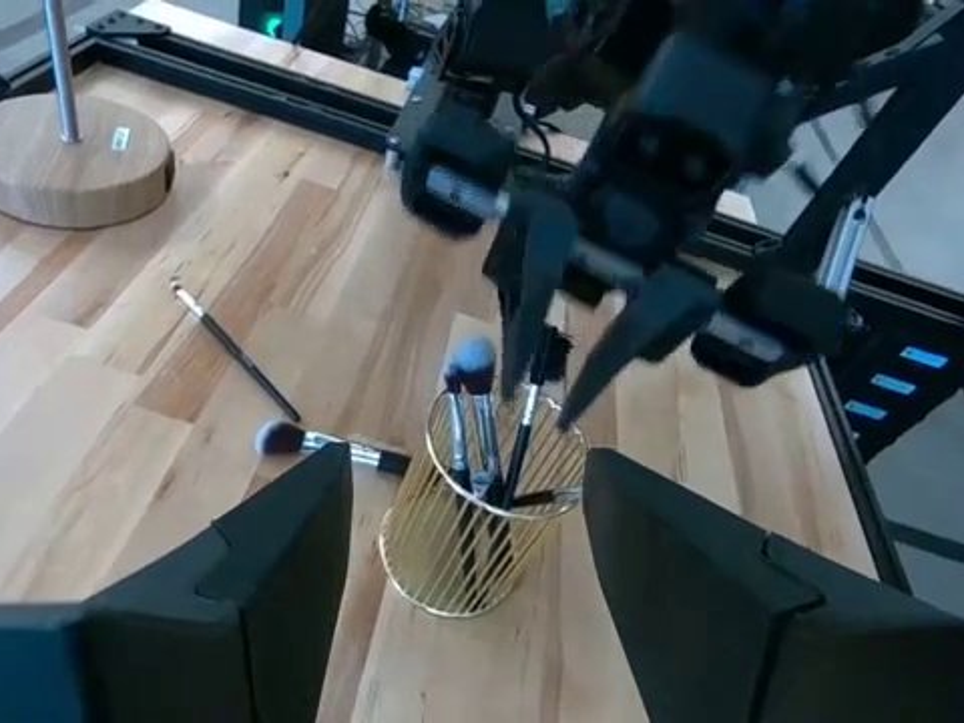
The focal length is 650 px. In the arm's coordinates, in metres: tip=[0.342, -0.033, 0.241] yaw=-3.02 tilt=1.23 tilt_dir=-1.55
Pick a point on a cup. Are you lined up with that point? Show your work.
Cup: pixel (485, 527)
Spot straight below the gripper: below the picture
Error right in the picture: about 0.057 m
Error up in the picture: about 0.104 m
Picture right, in the arm's axes = (cos(yaw), sin(yaw)) = (cos(-3.02), sin(-3.02)) = (-0.993, -0.121)
Picture up, in the arm's axes = (-sin(yaw), cos(yaw)) = (0.121, -0.993)
Move = error right * picture right + error up * picture up = 0.057 * (-0.993, -0.121) + 0.104 * (0.121, -0.993) = (-0.044, -0.110) m
Goal = tip + move = (0.342, -0.033) + (-0.044, -0.110) = (0.298, -0.143) m
Length of the move = sqrt((-0.044)^2 + (-0.110)^2) = 0.118 m
Lined up (within 0.02 m)? 0.118 >= 0.02, so no
